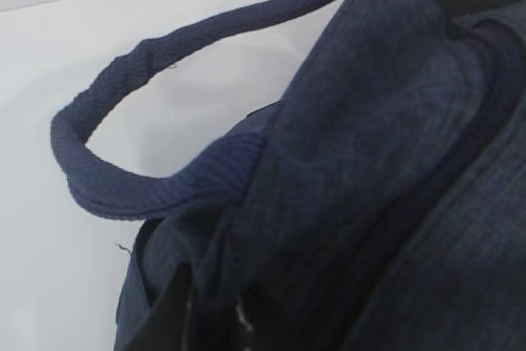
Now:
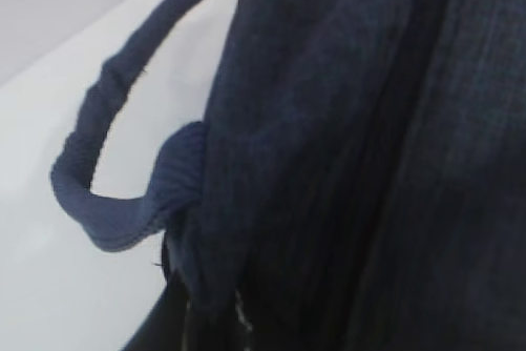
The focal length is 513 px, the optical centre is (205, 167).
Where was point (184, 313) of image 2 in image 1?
on the gripper
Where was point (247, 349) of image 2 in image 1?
on the gripper
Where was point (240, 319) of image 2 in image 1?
on the gripper
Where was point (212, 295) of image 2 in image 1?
on the gripper
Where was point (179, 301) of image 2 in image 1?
on the gripper
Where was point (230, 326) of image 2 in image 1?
on the gripper
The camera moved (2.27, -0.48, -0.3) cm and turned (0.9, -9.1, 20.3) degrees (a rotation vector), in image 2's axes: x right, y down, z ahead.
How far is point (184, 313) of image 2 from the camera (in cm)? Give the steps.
Same point in image 1: it moves with the camera, so can't triangulate
Depth by eye ≈ 9.2 cm
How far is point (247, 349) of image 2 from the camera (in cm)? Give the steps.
Same point in image 1: it moves with the camera, so can't triangulate
Depth by eye ≈ 8.1 cm
